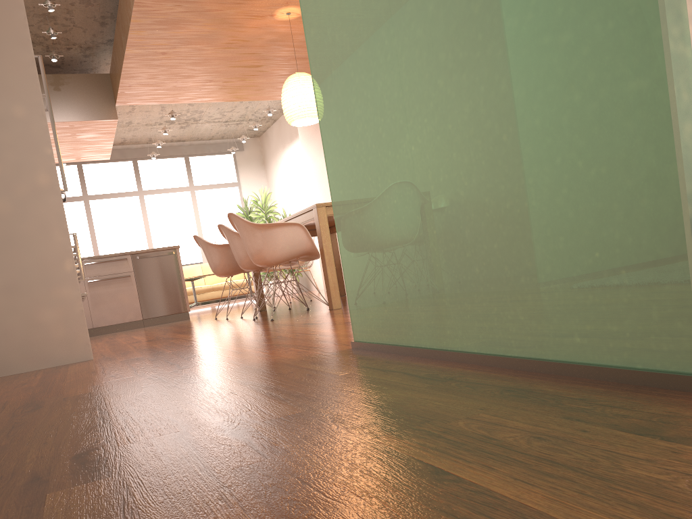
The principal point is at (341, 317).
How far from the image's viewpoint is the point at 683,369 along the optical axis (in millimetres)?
978

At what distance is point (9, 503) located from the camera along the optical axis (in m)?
0.95

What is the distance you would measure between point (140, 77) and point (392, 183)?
603cm

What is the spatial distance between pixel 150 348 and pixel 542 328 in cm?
292

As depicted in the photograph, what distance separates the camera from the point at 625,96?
0.98 meters

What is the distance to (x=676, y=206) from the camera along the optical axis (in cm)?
94

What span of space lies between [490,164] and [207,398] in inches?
37.0

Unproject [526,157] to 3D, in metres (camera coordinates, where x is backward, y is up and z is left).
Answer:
(-1.21, 0.33, -0.38)

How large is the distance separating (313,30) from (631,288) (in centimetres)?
145

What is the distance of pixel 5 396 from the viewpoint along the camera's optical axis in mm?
2413

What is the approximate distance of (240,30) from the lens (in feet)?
19.4

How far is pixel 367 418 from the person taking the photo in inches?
44.4

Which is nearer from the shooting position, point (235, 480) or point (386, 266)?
point (235, 480)

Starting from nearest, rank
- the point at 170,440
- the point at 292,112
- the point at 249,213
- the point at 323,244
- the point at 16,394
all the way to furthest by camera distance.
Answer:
1. the point at 170,440
2. the point at 16,394
3. the point at 323,244
4. the point at 292,112
5. the point at 249,213

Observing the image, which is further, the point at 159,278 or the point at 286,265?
the point at 159,278

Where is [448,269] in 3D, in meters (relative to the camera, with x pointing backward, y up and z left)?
(-1.53, 0.12, -0.27)

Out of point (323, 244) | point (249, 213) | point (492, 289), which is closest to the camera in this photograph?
point (492, 289)

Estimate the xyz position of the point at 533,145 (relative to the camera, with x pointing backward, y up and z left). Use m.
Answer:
(-1.19, 0.34, -0.38)

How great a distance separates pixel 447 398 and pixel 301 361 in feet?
3.05

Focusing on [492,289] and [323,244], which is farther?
[323,244]

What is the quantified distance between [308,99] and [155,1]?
1520mm

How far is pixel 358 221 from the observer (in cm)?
195

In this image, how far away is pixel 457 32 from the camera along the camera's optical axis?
134 centimetres
